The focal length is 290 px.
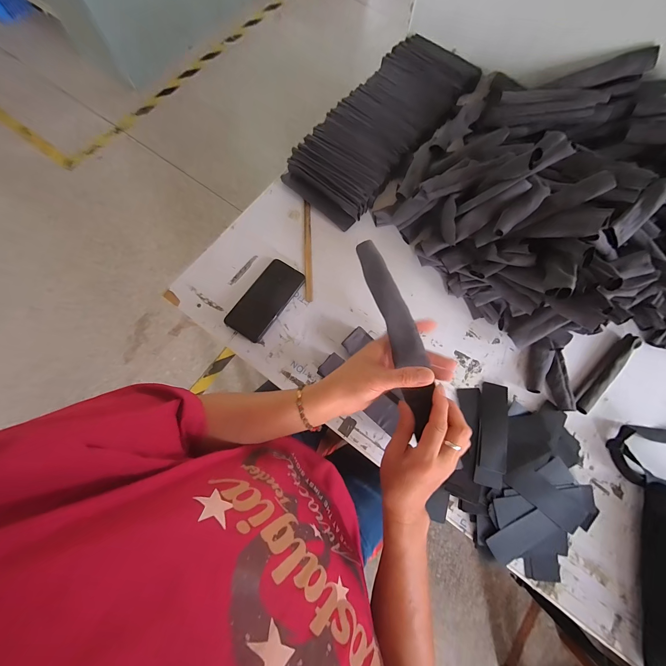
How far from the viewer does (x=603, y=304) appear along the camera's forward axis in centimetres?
41.9

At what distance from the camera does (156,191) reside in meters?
1.620

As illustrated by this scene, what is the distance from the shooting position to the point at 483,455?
0.488 metres

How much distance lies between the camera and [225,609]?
0.623 feet

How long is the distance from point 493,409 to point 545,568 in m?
0.259

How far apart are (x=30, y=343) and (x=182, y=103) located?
158.7 cm

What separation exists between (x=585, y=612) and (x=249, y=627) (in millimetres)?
582

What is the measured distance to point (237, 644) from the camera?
18.2 centimetres

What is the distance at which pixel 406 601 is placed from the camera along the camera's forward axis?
315 millimetres

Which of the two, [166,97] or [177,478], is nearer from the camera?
[177,478]

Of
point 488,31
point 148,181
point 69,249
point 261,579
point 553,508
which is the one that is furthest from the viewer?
point 148,181

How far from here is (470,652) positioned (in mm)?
1070

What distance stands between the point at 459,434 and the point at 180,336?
52.72 inches

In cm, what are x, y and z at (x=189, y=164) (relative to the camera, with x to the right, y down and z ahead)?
(-85.6, -100.0, 170.4)

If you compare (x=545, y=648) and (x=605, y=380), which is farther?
(x=545, y=648)

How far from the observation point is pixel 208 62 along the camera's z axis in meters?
1.832

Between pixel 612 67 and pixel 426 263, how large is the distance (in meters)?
0.489

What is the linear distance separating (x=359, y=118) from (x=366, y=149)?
0.082 metres

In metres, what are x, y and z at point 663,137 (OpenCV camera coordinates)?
(0.605, -0.358, 0.524)

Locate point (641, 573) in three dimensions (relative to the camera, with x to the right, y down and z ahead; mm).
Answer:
(502, 392, 467)

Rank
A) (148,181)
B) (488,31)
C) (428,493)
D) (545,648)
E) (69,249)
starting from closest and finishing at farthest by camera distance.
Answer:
(428,493) → (488,31) → (545,648) → (69,249) → (148,181)

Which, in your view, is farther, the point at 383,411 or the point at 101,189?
the point at 101,189

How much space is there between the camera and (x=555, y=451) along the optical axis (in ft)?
1.627
